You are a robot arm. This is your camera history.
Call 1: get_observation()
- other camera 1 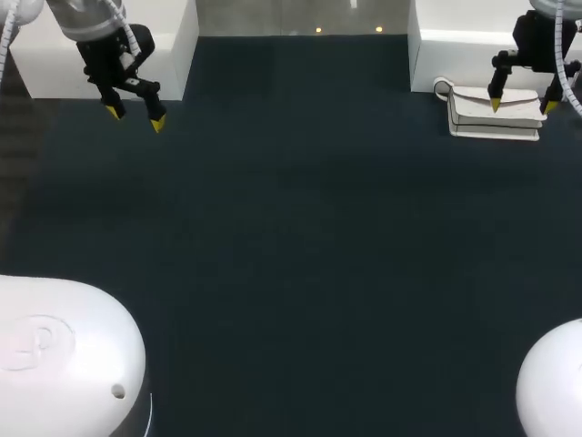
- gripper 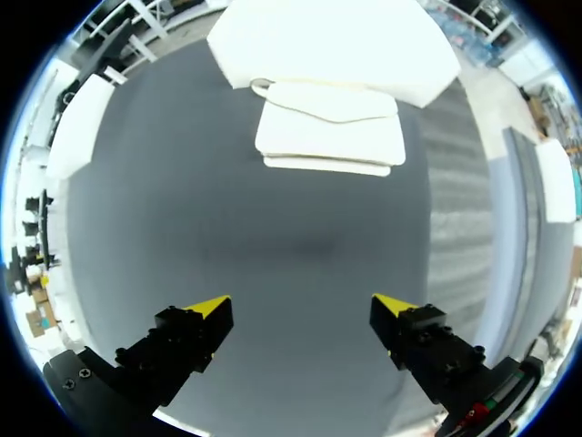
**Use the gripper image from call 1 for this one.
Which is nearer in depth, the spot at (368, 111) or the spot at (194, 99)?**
the spot at (368, 111)

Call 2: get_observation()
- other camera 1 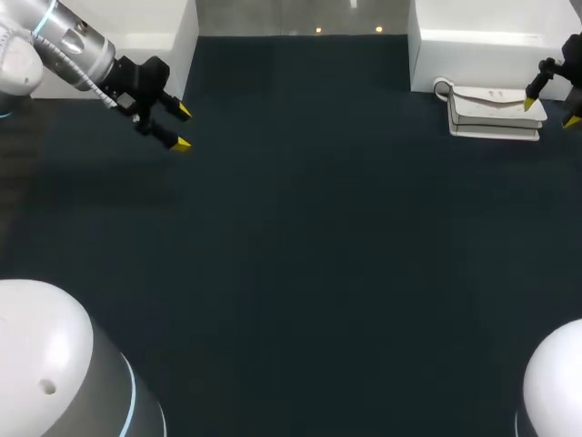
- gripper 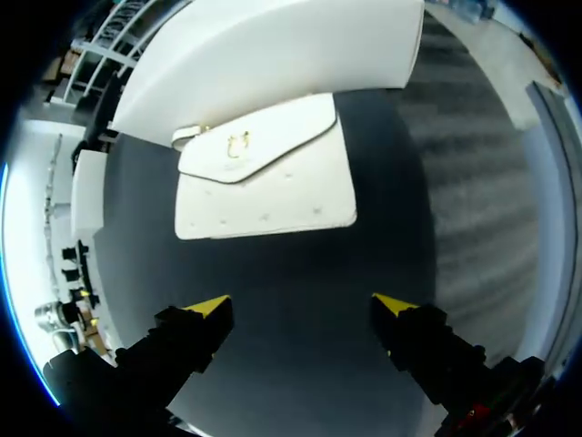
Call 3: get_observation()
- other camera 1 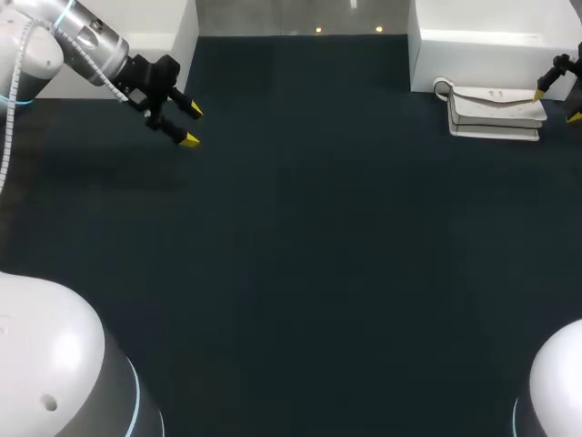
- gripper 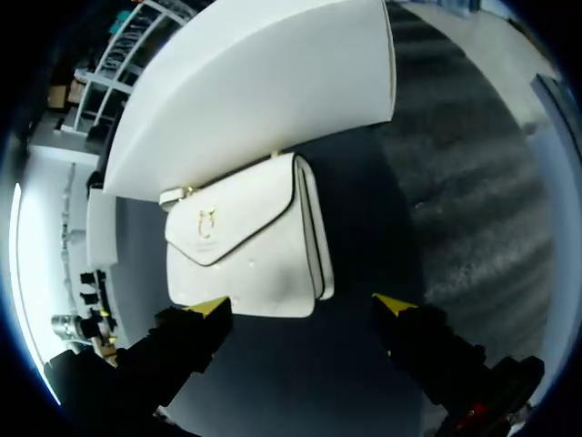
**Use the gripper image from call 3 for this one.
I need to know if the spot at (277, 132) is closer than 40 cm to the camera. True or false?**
true

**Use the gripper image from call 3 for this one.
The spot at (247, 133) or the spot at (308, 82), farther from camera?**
the spot at (247, 133)

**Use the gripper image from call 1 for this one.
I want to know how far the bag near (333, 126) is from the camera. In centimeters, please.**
~22.1 cm

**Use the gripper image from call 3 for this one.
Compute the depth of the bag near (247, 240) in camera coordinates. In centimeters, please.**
~15.1 cm

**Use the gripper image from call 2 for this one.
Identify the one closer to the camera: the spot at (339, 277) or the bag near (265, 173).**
the bag near (265, 173)

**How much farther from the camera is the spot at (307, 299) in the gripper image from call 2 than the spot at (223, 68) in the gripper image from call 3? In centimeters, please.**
12.8 cm

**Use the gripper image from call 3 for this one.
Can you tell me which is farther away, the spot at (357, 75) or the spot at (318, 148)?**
the spot at (318, 148)

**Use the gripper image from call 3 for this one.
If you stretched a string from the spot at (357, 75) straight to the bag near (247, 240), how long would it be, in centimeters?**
~16.1 cm

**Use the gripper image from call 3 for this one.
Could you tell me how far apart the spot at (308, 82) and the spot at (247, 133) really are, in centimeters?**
~8.5 cm

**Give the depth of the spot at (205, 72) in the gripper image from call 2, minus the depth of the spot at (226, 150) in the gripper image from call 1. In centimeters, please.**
-15.6 cm

